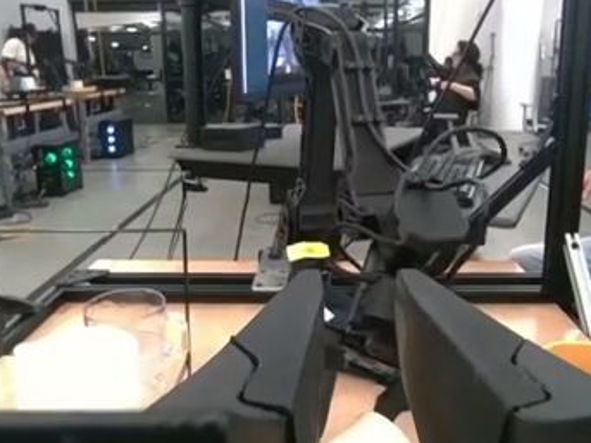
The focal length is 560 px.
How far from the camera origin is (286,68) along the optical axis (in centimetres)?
127.6

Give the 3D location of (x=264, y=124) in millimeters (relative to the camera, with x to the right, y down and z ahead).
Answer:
(-69, -218, 1256)

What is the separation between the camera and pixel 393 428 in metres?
0.418

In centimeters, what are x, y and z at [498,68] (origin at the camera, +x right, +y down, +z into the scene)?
(194.1, -146.2, 520.8)

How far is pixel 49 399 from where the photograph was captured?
0.378 m

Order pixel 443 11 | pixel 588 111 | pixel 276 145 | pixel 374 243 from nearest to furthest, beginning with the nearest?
pixel 374 243, pixel 588 111, pixel 276 145, pixel 443 11

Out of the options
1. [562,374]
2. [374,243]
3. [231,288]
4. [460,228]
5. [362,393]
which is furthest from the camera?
[231,288]

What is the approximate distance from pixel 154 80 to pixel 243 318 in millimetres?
5358

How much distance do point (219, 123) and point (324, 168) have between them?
0.693 metres

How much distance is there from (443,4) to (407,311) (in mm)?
5832

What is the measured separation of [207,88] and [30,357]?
105.0 cm

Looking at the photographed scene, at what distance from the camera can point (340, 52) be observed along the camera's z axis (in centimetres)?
60.3

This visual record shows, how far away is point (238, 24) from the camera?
1.131 m

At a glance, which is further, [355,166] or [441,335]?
[355,166]

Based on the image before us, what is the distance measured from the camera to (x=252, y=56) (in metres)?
1.185

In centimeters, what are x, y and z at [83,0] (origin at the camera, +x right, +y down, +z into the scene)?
(-212.5, -221.8, 555.8)

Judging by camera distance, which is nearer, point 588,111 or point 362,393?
point 362,393

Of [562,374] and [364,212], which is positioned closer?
[562,374]

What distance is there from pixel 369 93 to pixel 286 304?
1.780ft

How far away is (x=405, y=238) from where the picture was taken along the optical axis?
466mm

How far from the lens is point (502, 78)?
5213 millimetres

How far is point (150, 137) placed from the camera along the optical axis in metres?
5.881

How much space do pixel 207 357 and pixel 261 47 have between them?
763 millimetres
